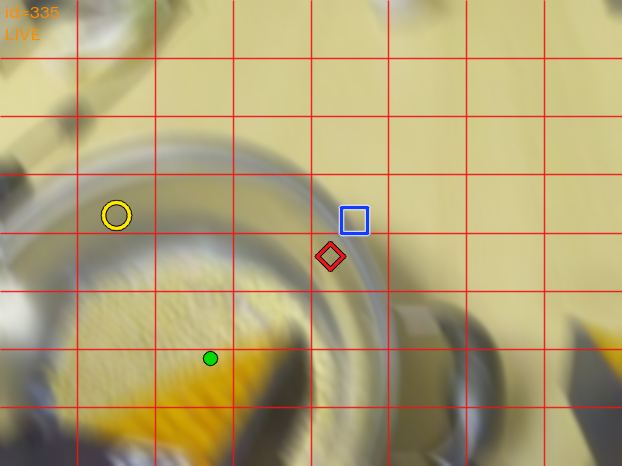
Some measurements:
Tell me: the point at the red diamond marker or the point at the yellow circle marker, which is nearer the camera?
the point at the red diamond marker
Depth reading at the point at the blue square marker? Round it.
0.33 meters
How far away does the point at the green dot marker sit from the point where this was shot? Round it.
0.29 meters
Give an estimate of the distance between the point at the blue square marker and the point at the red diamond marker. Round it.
0.09 meters
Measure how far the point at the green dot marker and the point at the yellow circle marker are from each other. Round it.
0.12 meters
